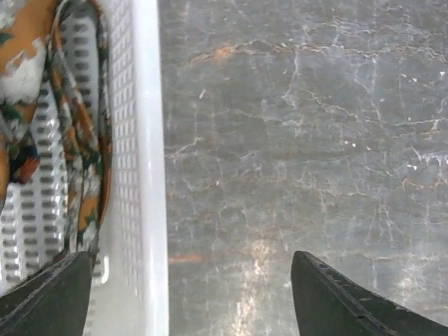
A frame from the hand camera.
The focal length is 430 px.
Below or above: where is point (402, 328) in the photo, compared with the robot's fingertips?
Below.
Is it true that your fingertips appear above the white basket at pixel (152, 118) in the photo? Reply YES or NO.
NO.
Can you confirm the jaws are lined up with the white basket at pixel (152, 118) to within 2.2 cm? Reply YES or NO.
NO.
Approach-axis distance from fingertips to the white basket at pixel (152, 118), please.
Approx. 0.112 m.
